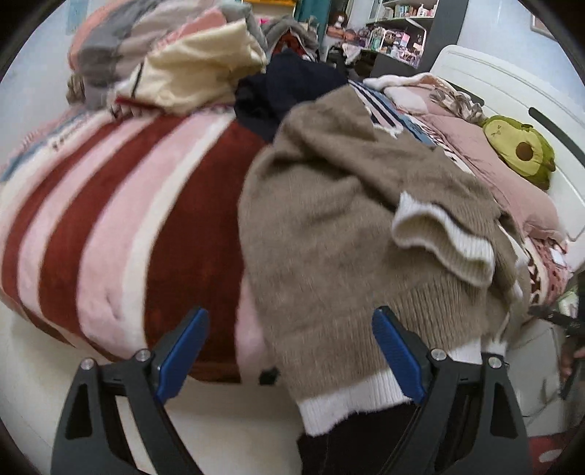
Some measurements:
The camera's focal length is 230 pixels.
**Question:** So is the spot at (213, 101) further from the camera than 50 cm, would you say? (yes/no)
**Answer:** no

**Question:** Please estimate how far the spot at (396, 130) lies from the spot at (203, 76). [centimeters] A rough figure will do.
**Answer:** I get 46 cm.

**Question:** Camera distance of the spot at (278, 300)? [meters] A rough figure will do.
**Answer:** The camera is 0.14 m from the spot at (278, 300).

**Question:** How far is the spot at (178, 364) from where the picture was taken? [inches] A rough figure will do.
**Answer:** The camera is 3 in from the spot at (178, 364).

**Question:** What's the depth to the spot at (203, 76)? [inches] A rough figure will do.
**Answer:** I'd say 12 in.

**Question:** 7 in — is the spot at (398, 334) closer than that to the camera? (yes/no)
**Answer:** yes

